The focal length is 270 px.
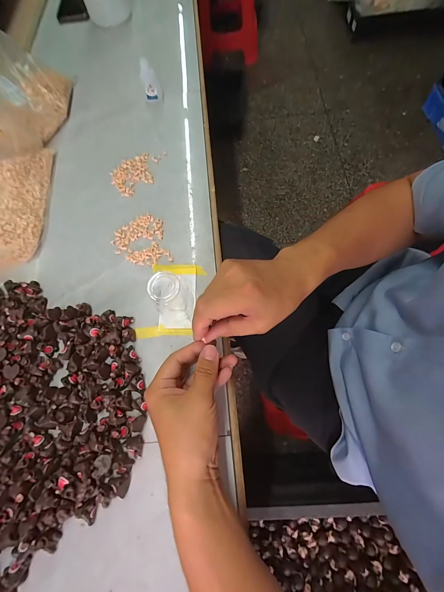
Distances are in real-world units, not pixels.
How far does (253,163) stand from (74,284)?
1249 mm

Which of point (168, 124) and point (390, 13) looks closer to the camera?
point (168, 124)

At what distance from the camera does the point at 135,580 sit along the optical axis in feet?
0.894

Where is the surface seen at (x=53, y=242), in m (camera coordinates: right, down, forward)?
(-0.270, -0.086, 0.427)

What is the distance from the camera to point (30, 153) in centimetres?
45.0

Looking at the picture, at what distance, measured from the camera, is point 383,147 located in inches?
52.67

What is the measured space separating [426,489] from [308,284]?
0.200 metres

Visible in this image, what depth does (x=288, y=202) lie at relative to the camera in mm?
1272

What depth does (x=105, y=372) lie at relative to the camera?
33.7 centimetres

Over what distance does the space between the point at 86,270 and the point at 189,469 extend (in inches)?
12.24

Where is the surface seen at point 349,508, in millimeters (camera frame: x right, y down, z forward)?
(234, 392, 492)

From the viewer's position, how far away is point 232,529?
0.243 m

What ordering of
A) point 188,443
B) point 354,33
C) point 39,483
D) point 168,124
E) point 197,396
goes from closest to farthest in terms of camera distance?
point 188,443 < point 197,396 < point 39,483 < point 168,124 < point 354,33

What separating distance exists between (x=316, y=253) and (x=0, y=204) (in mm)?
485

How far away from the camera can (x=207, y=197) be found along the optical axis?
43.6cm

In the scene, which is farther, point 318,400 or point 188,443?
point 318,400

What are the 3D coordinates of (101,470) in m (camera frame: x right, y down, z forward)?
(-0.130, 0.189, 0.288)

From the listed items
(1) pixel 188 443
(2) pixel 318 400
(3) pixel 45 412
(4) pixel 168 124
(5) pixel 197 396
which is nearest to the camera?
(1) pixel 188 443

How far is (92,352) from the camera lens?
0.349 metres

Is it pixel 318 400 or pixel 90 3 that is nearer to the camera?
pixel 318 400

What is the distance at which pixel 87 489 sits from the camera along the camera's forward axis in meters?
0.287

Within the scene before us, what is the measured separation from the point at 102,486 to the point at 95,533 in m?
0.044

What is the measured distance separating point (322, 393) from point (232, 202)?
107.7 cm
